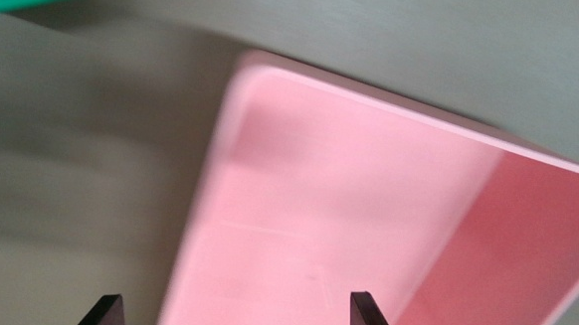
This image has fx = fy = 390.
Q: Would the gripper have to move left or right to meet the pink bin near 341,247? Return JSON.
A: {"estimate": "right"}
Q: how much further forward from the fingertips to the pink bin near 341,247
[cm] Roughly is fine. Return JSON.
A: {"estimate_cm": 16}
